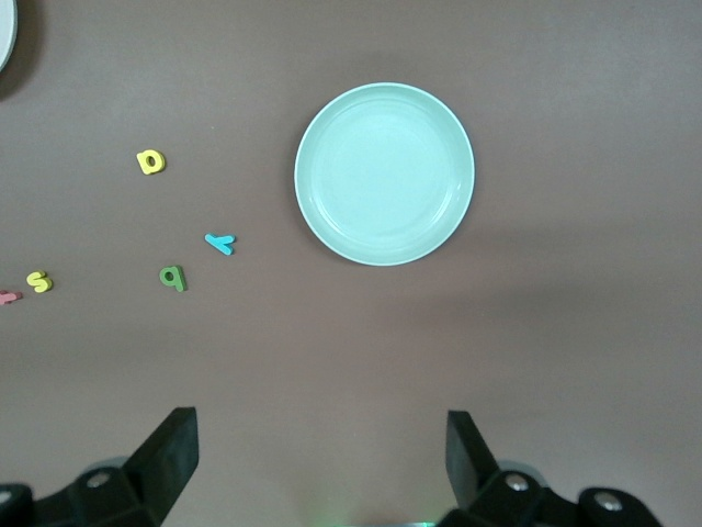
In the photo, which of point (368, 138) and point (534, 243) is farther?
point (534, 243)

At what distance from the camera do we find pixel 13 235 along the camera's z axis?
19.53 inches

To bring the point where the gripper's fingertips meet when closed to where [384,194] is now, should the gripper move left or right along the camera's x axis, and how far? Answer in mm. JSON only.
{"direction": "right", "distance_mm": 46}

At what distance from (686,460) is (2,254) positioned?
95.5 cm

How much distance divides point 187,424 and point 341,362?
0.422 m

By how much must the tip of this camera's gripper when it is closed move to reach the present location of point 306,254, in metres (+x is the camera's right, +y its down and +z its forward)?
(-0.046, -0.073, 0.349)

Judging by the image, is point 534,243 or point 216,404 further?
point 216,404

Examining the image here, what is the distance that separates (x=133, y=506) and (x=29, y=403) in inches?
23.89

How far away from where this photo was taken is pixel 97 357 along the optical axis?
541 millimetres

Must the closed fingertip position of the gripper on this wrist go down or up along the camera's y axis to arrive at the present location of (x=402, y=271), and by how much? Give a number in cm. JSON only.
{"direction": "up", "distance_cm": 5.2}

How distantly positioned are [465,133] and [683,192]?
11.00 inches

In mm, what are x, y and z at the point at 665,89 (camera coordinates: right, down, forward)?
(352, -198, 475)

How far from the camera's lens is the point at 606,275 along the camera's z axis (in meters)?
0.531

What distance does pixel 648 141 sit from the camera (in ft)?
1.606

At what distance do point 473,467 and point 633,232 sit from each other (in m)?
0.518

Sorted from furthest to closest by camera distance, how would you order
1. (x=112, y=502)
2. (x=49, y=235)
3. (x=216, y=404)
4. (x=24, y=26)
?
(x=216, y=404) > (x=49, y=235) > (x=24, y=26) > (x=112, y=502)

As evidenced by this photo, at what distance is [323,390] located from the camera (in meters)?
0.564

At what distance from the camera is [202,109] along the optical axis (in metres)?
0.465

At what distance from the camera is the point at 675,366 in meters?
0.569

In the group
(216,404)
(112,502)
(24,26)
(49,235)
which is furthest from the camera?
(216,404)

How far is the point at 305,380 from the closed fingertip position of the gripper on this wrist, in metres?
0.409

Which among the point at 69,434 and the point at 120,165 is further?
the point at 69,434

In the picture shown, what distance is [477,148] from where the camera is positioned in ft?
1.594

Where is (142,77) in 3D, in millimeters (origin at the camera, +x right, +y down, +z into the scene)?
(-229, -203, 455)

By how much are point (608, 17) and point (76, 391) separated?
0.780m

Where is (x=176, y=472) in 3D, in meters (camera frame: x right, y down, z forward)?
(-0.056, 0.065, 0.132)

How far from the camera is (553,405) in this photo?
580 millimetres
